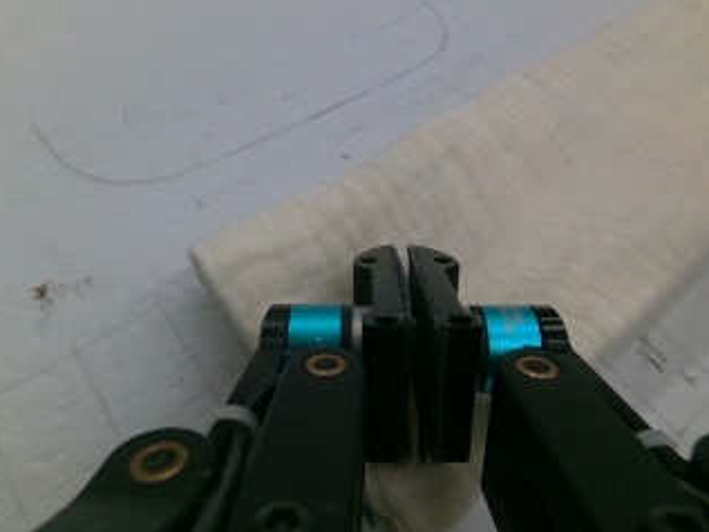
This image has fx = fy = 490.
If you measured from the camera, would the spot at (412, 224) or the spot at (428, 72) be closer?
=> the spot at (412, 224)
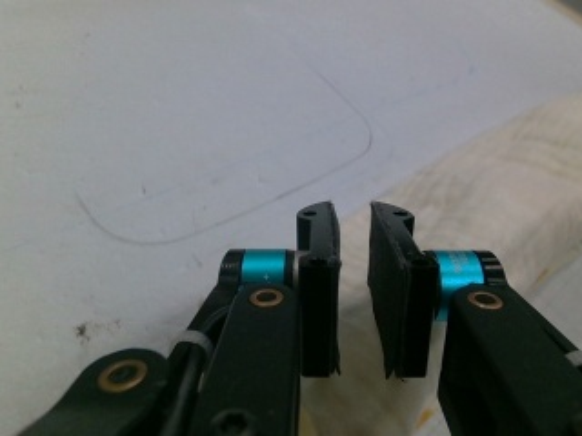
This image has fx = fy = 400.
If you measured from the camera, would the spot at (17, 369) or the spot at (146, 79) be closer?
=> the spot at (17, 369)
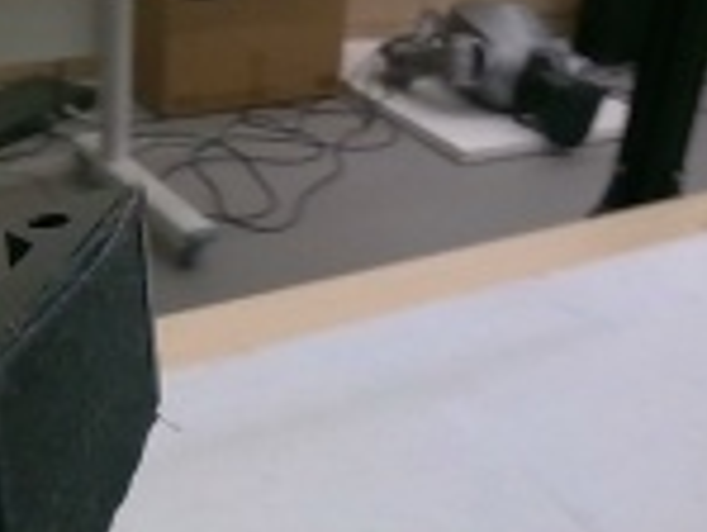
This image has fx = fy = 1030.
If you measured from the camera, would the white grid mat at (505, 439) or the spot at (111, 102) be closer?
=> the white grid mat at (505, 439)
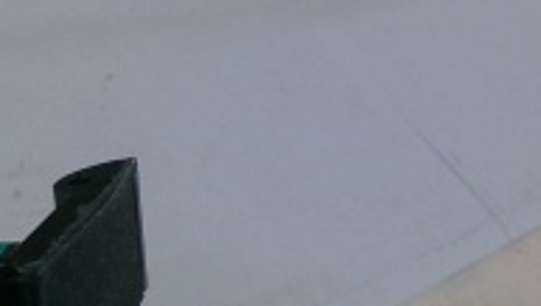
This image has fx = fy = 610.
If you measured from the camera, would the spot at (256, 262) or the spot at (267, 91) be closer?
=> the spot at (256, 262)
